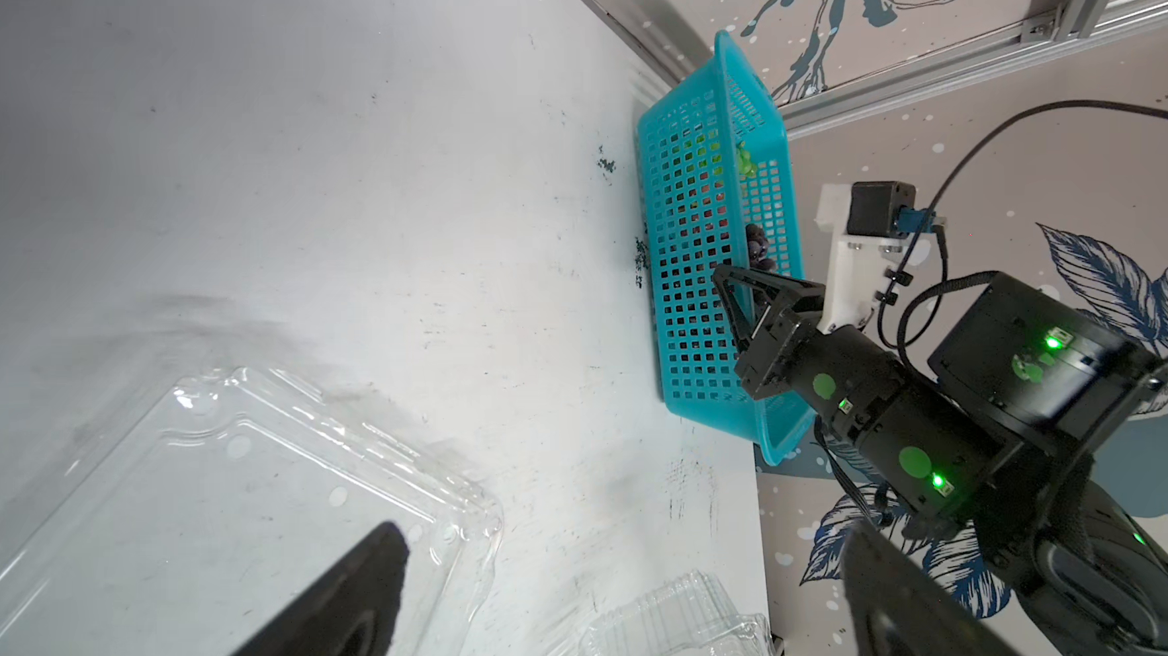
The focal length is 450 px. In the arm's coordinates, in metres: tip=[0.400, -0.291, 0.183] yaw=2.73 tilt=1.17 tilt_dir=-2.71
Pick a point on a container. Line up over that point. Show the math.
Container: pixel (232, 491)
Spot straight below the gripper: (276, 490)
Error right in the picture ≈ -0.014 m
Error up in the picture ≈ 0.000 m
Picture right, in the arm's axes = (cos(yaw), sin(yaw)) = (cos(2.73), sin(2.73)) = (-0.916, 0.400)
Picture up, in the arm's axes = (-sin(yaw), cos(yaw)) = (-0.400, -0.916)
Move = error right · picture right + error up · picture up = -0.014 · (-0.916, 0.400) + 0.000 · (-0.400, -0.916) = (0.013, -0.006) m
Target = tip + move = (0.400, -0.291) + (0.013, -0.006) = (0.413, -0.297) m
Distance to move = √(0.013² + (-0.006)²) = 0.014 m
Lined up already (within 0.02 m)? 0.014 < 0.02, so yes
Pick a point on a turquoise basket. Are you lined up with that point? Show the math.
Turquoise basket: pixel (704, 202)
Spot straight below the gripper: (276, 490)
Error right in the picture ≈ 0.264 m
Error up in the picture ≈ 0.207 m
Picture right, in the arm's axes = (cos(yaw), sin(yaw)) = (cos(2.73), sin(2.73)) = (-0.916, 0.400)
Picture up, in the arm's axes = (-sin(yaw), cos(yaw)) = (-0.400, -0.916)
Move = error right · picture right + error up · picture up = 0.264 · (-0.916, 0.400) + 0.207 · (-0.400, -0.916) = (-0.325, -0.084) m
Target = tip + move = (0.400, -0.291) + (-0.325, -0.084) = (0.075, -0.375) m
Distance to move = √((-0.325)² + (-0.084)²) = 0.336 m
Lined up (within 0.02 m)? 0.336 ≥ 0.02, so no
